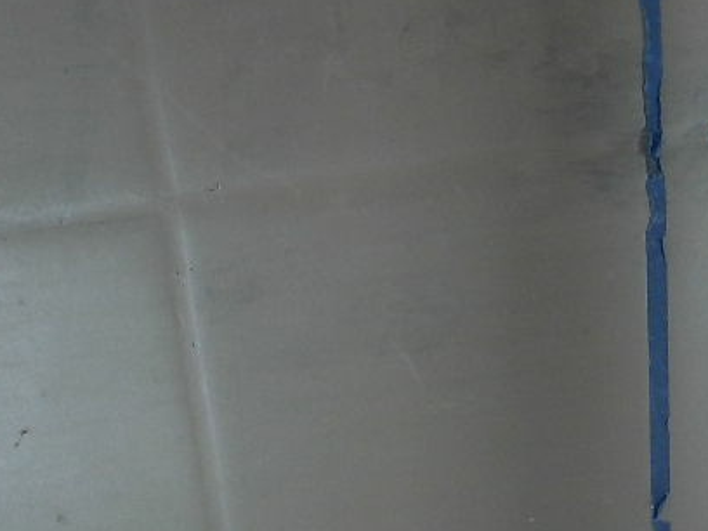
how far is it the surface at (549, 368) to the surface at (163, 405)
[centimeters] Roughly 20.1cm.
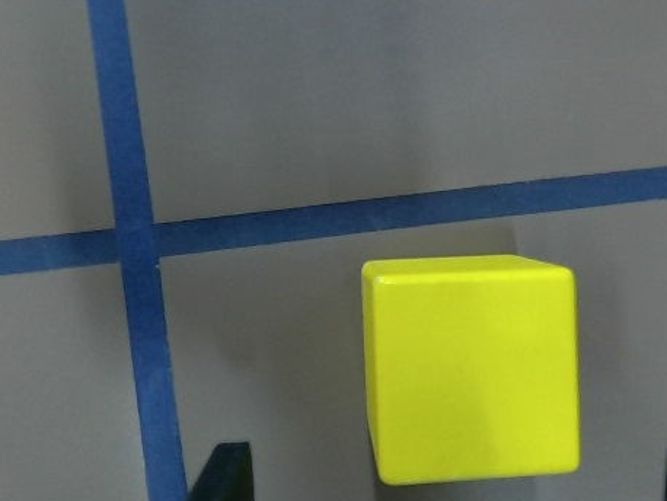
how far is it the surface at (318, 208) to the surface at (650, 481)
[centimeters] Roughly 14.3cm.
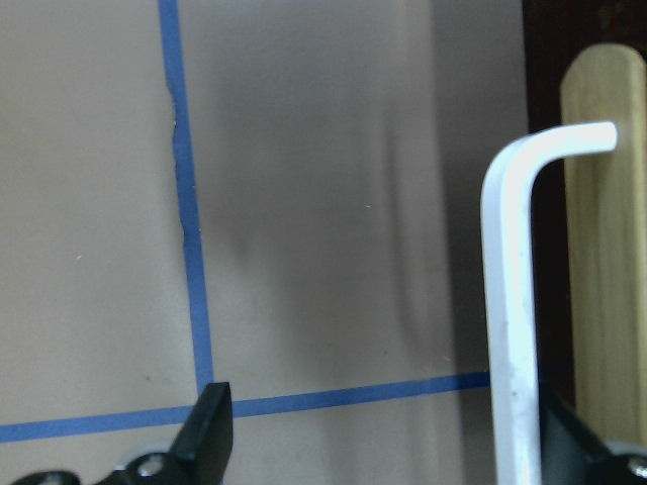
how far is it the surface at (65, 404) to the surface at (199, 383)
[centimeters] Roughly 7.6cm.
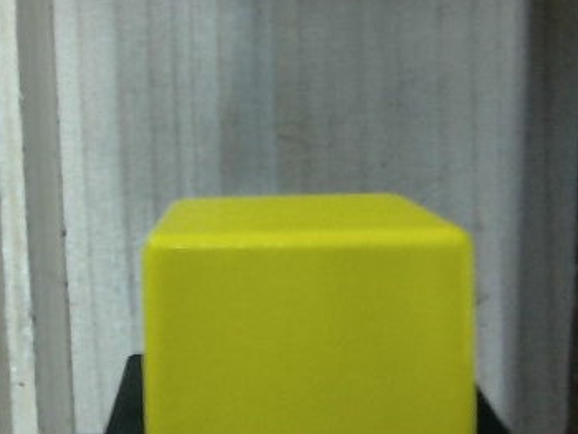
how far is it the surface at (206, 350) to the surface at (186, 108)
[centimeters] Roughly 15.7cm.
